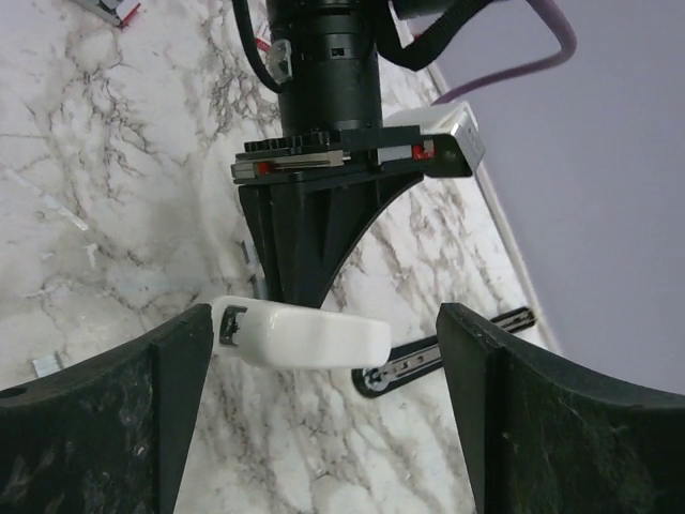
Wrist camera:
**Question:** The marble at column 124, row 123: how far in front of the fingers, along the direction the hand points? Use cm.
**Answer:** 23.3 centimeters

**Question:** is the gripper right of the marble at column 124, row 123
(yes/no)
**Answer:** Yes

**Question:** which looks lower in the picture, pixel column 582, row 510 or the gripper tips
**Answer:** Pixel column 582, row 510

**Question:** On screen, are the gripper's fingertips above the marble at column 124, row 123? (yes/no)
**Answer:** No

